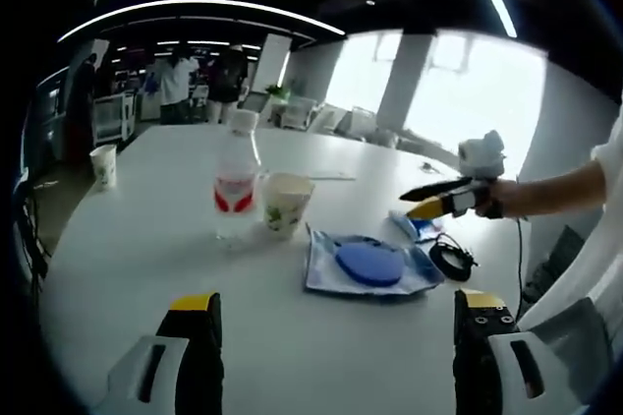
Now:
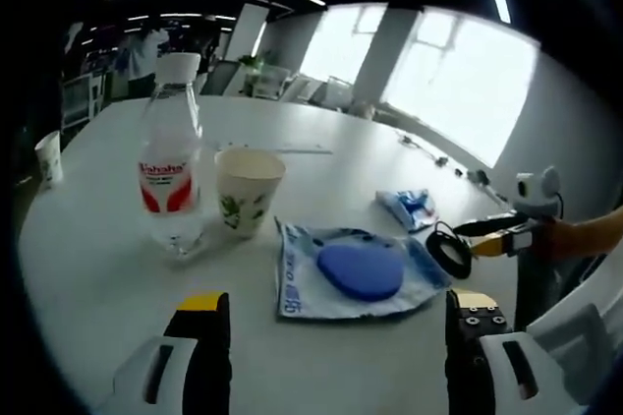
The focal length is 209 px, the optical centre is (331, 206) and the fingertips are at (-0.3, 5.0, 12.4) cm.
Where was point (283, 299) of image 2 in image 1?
[309, 277]
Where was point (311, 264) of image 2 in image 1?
[330, 257]
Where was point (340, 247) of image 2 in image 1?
[354, 248]
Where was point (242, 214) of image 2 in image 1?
[283, 220]
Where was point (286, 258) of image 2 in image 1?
[313, 251]
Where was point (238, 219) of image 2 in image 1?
[280, 224]
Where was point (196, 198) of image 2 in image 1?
[253, 205]
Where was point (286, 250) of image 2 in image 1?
[313, 246]
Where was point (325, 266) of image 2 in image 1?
[341, 259]
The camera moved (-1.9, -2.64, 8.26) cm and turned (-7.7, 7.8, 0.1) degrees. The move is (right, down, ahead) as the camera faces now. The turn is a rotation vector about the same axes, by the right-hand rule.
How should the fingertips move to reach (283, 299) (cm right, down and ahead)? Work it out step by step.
In image 1: (309, 277)
Lens distortion: too large to triangulate
Depth by eye ~ 16.2 cm
Right of the camera ~ -4.1 cm
Down from the camera ~ 7.9 cm
Offset = (right, down, depth) - fingertips = (-4.1, 7.9, 16.2) - (-0.3, 5.0, 12.4) = (-3.8, 2.9, 3.8) cm
Would closing now pinch that exact spot? no
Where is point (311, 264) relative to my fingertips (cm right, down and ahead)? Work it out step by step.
In image 1: (330, 257)
Lens distortion: small
Corrected for the turn = (330, 257) rotated by (7.7, -7.8, -0.1) degrees = (302, 228)
Disparity in y = 228 - 264 = -36 px
Pixels from centre = 228 - 206 = 22 px
Depth = (focal length * move down - pixels from centre * move ahead) / disparity = (209 * (-2.64) - 22 * 8.26) / (-36) = (-551.76 - 181.72) / (-36) = -733.48 / (-36) = 20.4 cm
Right of the camera = (x - centre x) * depth / focal length = (311 - 331) * 20.4 / 209 = -2.0 cm
Down from the camera = (y - centre y) * depth / focal length = (264 - 206) * 20.4 / 209 = 5.7 cm
Offset = (right, down, depth) - fingertips = (-2.0, 5.7, 20.4) - (-0.3, 5.0, 12.4) = (-1.7, 0.7, 8.0) cm
Would closing now pinch that exact spot? no
